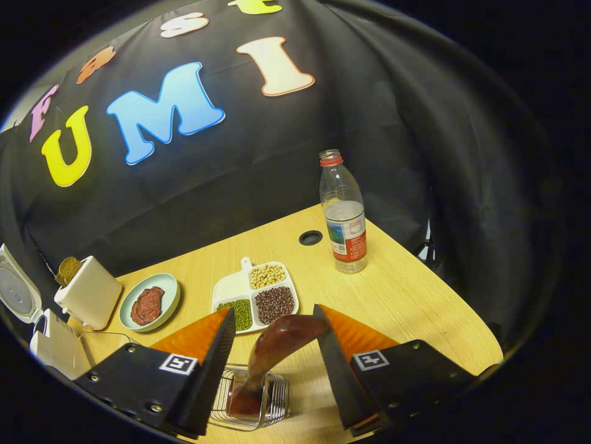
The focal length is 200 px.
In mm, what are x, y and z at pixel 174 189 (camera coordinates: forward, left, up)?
(501, 354, 112)

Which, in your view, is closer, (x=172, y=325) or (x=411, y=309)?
(x=411, y=309)

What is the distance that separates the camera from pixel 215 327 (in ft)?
0.339

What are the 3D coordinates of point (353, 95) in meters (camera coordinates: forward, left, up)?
(0.487, -0.200, 0.450)

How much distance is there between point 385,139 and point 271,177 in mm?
384

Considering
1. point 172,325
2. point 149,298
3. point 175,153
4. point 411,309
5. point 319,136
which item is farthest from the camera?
point 319,136

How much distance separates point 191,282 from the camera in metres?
0.412

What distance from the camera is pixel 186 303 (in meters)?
0.350

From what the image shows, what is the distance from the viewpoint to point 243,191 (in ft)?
1.833

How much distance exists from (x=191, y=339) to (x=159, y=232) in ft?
1.940

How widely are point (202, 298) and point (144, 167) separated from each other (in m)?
0.462

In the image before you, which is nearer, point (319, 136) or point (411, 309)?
point (411, 309)

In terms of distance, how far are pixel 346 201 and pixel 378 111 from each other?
0.472 m

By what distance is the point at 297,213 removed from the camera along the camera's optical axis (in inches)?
22.65

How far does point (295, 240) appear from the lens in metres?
0.461

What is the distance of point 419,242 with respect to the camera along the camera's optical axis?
619mm

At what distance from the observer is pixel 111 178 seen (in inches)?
16.30

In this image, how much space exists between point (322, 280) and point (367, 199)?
383 millimetres

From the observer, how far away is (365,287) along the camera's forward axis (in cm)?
29.4

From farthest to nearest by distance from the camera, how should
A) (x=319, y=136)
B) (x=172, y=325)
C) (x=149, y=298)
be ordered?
(x=319, y=136), (x=149, y=298), (x=172, y=325)

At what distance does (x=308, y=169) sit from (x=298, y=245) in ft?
0.910

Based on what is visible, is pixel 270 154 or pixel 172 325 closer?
pixel 172 325

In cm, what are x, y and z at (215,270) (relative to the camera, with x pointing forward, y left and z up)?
(43.2, 18.8, -13.2)
